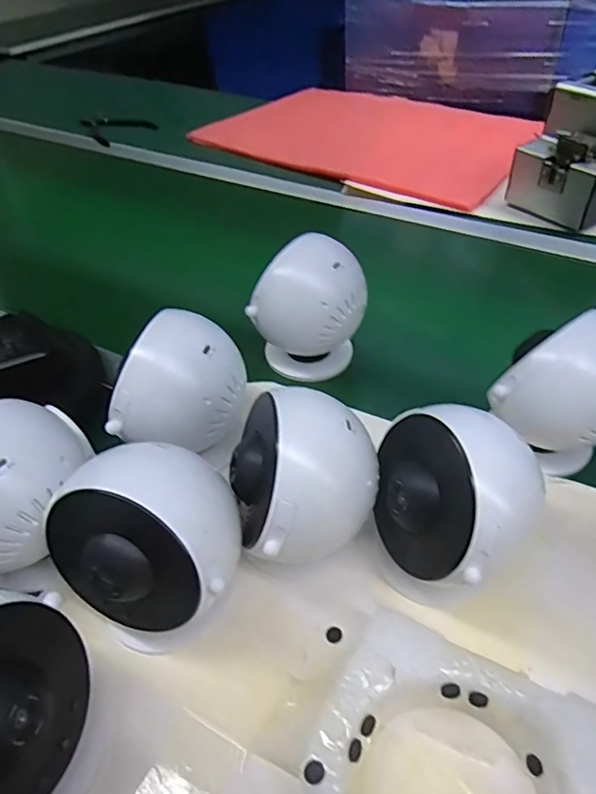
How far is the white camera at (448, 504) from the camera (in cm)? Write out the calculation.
Endpoints: (447, 404), (447, 606)
Real span ~ 12.3 cm
Span in the image = 606 - 404 = 202 px
Focal length ~ 530 px
Distance = focal length * real span / span in the image = 530 * 12.3 / 202 = 32.3 cm
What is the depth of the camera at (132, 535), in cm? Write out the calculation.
Endpoints: (83, 464), (217, 602)
Real span ~ 11.4 cm
Span in the image = sqrt((217 - 83)**2 + (602 - 464)**2) = 192 px
Distance = focal length * real span / span in the image = 530 * 11.4 / 192 = 31.5 cm
